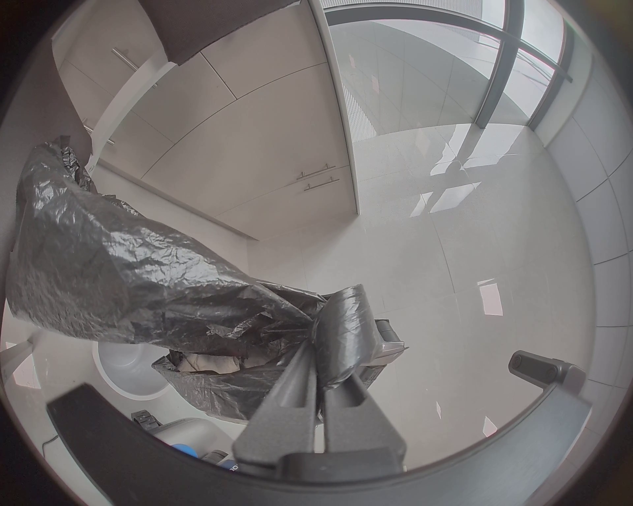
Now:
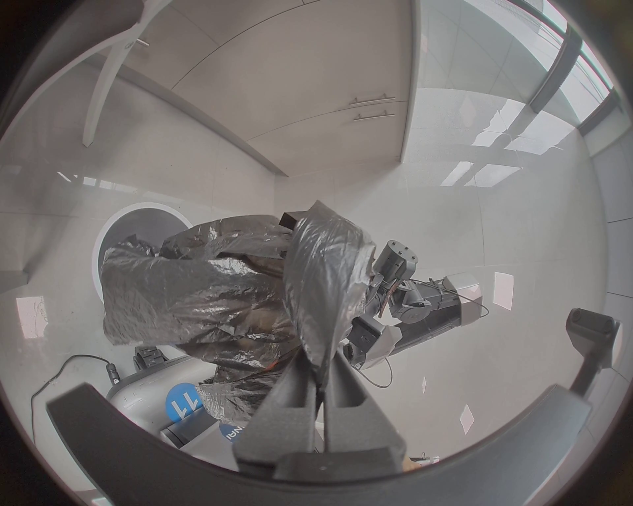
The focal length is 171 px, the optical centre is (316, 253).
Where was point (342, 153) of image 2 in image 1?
[302, 216]
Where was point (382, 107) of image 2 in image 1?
[327, 175]
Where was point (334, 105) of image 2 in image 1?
[284, 180]
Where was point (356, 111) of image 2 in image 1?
[305, 182]
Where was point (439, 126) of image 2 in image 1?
[389, 171]
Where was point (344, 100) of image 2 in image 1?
[292, 175]
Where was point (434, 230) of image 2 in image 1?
[398, 271]
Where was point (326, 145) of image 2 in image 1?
[286, 212]
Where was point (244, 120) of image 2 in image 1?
[209, 201]
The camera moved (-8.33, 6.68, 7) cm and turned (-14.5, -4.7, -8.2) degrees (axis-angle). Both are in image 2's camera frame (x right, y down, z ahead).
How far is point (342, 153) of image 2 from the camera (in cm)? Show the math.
Match in image 1: (302, 216)
Lens distortion: too large to triangulate
Depth by eye ≈ 76.8 cm
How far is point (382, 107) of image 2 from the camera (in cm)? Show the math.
Match in image 1: (327, 175)
Lens distortion: too large to triangulate
Depth by eye ≈ 46.1 cm
